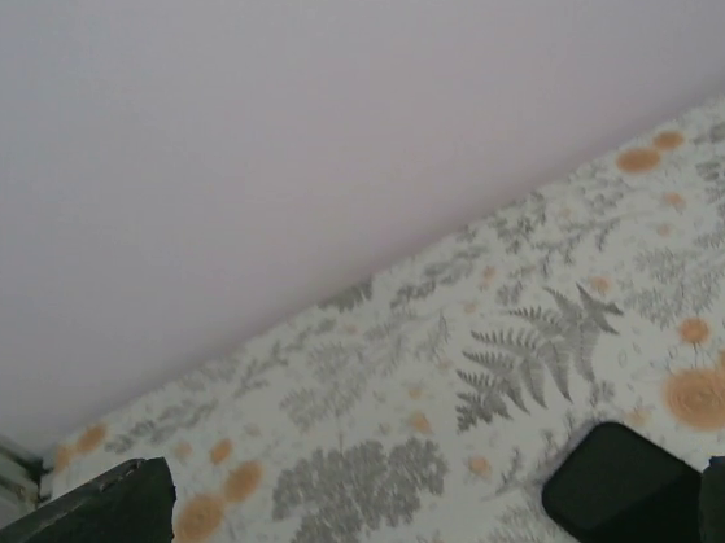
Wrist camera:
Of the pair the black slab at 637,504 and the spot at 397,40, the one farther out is the spot at 397,40.
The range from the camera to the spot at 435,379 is 43.2 centimetres.
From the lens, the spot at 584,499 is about 31.7 centimetres away.
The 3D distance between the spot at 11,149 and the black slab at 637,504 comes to 45.1 centimetres.
